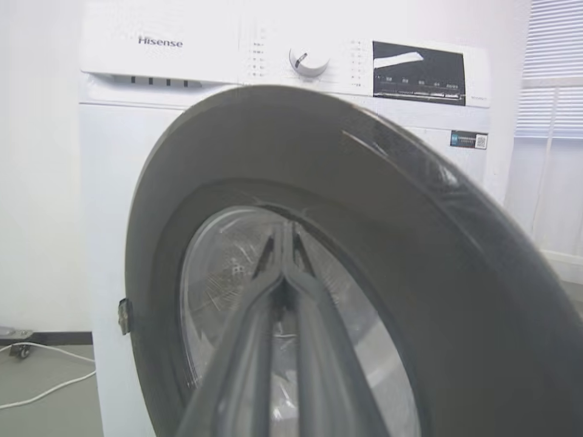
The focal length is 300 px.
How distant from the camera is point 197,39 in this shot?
391 mm

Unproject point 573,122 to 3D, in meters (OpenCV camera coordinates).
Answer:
(1.412, -0.479, 1.397)

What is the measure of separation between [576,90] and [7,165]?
2.343 m

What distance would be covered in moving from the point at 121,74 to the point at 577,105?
195.0 cm

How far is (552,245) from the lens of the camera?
1574mm

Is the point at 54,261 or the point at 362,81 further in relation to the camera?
the point at 54,261

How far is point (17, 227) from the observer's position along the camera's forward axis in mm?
910

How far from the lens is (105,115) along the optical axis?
0.384 m

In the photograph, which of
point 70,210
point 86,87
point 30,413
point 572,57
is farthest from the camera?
point 572,57

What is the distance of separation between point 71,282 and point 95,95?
2.797 ft

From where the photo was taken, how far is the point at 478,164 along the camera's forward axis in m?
0.468

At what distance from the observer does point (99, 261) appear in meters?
0.416

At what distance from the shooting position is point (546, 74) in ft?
4.604

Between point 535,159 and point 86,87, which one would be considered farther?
point 535,159

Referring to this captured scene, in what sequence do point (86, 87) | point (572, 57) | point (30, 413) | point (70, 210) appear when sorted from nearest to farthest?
point (86, 87), point (30, 413), point (70, 210), point (572, 57)

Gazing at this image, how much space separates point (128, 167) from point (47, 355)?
97.5cm

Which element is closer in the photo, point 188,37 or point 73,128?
point 188,37

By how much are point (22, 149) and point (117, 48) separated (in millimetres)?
747

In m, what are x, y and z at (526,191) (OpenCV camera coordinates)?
(1.298, -0.149, 1.589)

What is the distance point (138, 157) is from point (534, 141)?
6.228 ft

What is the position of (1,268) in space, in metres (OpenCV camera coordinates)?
(-0.925, 0.160, 0.931)

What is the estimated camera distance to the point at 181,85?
39.4 centimetres

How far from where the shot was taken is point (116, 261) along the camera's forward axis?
0.417 m
